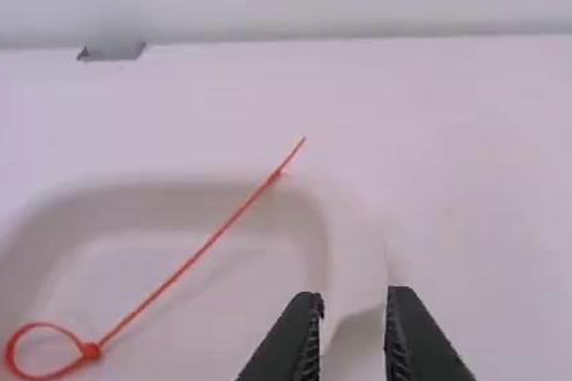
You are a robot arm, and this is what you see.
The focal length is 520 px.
What is the depth gap between the gripper fingertips and the white dish at (x=71, y=264), along the approach direction only?
Answer: 17.4 centimetres.
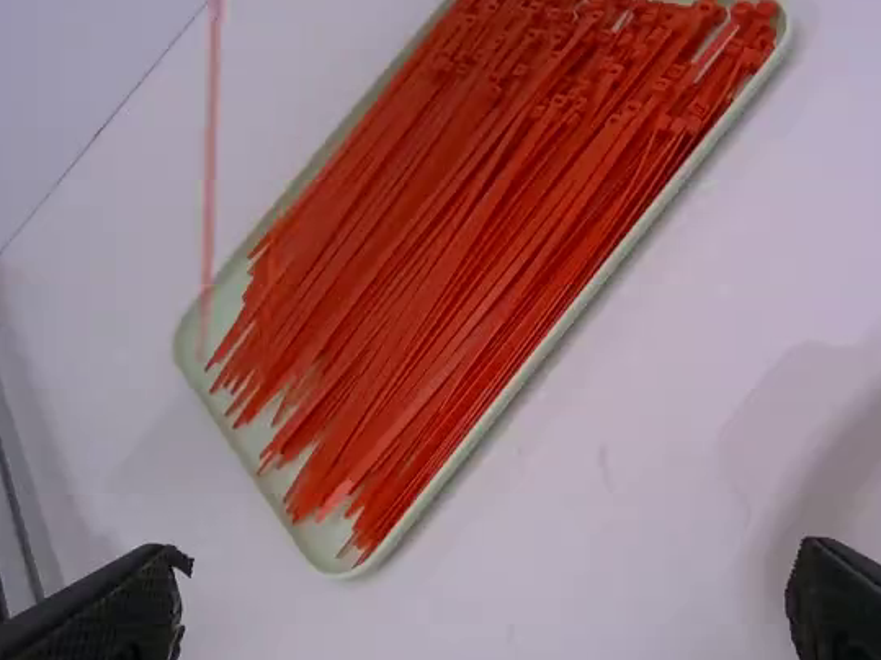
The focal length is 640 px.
What is the depth gap between the gripper fingertips and the tray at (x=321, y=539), along the approach direction only?
Answer: 18.1 centimetres.
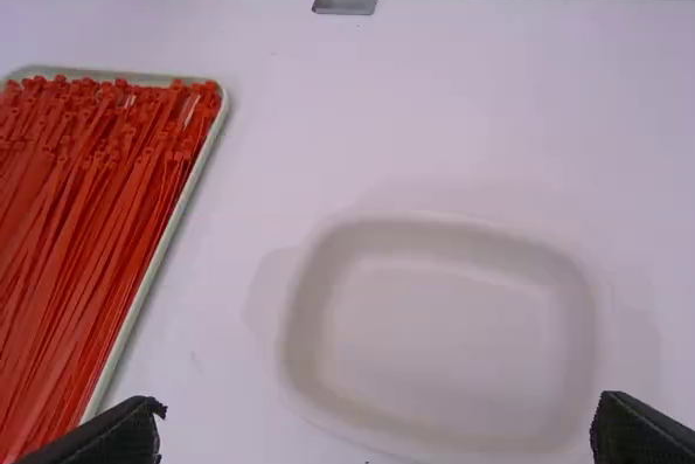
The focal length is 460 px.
What is the depth gap between the gripper fingertips and the white dish at (x=442, y=338), along the approach direction only?
Answer: 17.6 centimetres.
